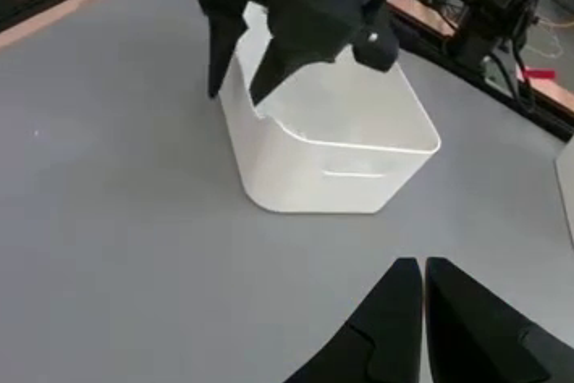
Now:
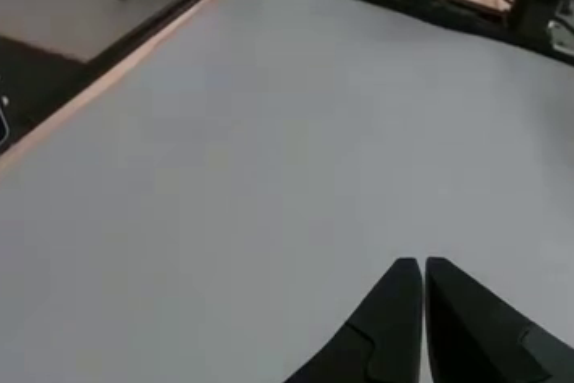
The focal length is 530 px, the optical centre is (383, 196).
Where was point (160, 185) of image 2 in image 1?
[67, 153]
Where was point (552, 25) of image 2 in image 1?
[487, 59]
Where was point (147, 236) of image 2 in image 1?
[44, 207]
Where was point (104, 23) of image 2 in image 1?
out of view
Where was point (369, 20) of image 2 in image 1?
hidden
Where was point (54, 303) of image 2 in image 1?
out of view
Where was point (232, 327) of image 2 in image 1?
[121, 314]
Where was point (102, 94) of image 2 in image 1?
[17, 44]
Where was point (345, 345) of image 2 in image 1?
on the gripper
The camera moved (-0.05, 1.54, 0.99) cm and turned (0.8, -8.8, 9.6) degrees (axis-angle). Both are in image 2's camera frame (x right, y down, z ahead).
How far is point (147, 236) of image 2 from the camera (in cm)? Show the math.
In image 1: (44, 207)
Lens distortion: small
Corrected for the turn = (44, 207) rotated by (-0.8, 8.8, -9.6) degrees = (155, 259)
Parallax in y = 259 - 236 = 23 px
Pixels from centre = 259 - 196 = 63 px
Depth = (focal length · move down - pixels from centre · move ahead) / parallax = (530 · 1.54 - 63 · 0.99) / 23 = (816.2 - 62.37) / 23 = 753.83 / 23 = 32.8 cm
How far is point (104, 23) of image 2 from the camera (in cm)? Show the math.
In image 1: out of view, so can't triangulate
Depth by eye ≈ 190.1 cm
